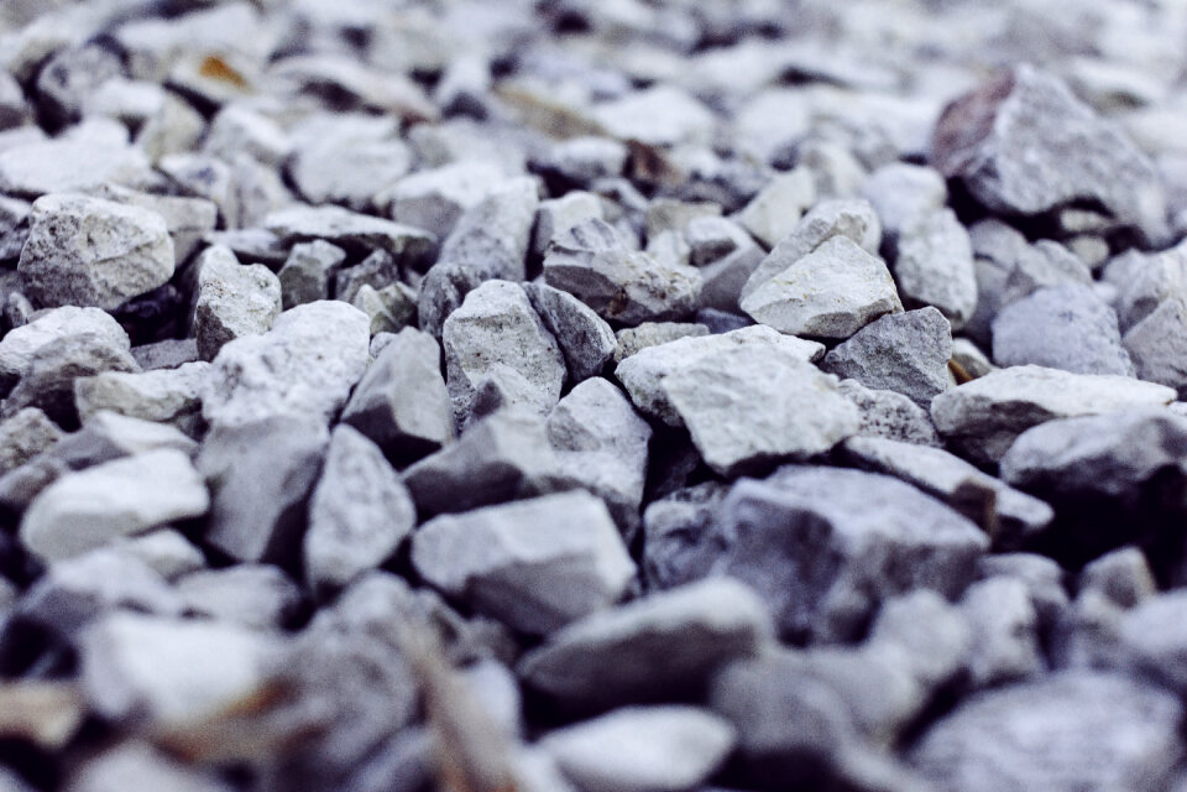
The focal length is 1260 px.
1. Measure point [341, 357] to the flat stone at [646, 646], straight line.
9.5 cm
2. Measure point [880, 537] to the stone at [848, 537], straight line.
0.5 cm
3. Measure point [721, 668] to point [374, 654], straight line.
5.0 cm
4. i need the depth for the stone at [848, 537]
19.7 cm
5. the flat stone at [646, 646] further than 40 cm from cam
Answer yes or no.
no
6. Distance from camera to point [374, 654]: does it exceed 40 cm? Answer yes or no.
no
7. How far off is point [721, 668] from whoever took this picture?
18.3 cm
